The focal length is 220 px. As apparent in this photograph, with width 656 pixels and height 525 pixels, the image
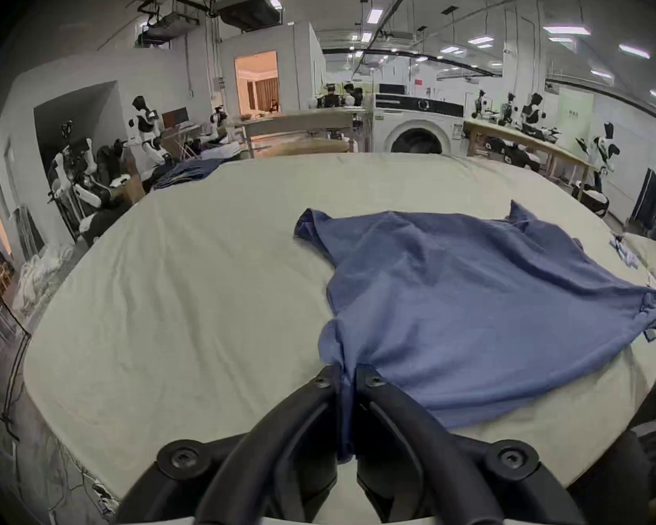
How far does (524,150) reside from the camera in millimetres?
2684

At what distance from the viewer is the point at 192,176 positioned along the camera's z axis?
757 millimetres

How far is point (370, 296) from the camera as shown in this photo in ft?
0.852

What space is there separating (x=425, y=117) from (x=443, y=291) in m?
1.299

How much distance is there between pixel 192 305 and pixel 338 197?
388 mm

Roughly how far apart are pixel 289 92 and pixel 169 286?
630.8 cm

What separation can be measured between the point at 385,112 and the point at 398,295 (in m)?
1.270

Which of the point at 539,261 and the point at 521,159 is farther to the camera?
the point at 521,159

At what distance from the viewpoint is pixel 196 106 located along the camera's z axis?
4130 mm

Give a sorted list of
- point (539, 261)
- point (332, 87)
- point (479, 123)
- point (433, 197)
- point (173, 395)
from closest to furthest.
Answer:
point (173, 395)
point (539, 261)
point (433, 197)
point (479, 123)
point (332, 87)

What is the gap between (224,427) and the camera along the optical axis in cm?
17.1

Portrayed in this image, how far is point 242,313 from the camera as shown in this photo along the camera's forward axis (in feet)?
0.912

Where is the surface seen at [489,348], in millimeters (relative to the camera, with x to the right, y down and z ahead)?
(174, 94, 191)

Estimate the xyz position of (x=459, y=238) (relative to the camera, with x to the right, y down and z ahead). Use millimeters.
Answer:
(226, -43, 344)

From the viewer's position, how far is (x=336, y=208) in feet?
1.557

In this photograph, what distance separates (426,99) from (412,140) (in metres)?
0.286

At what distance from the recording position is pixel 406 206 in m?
0.474

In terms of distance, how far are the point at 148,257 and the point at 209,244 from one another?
15.8 centimetres

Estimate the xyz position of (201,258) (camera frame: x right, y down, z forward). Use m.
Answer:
(-0.229, -0.009, 0.370)

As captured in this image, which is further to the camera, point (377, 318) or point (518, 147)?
point (518, 147)

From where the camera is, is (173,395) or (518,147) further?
(518,147)

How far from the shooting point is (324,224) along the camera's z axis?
1.258ft

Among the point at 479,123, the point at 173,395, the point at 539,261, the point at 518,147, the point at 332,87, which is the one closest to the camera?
the point at 173,395
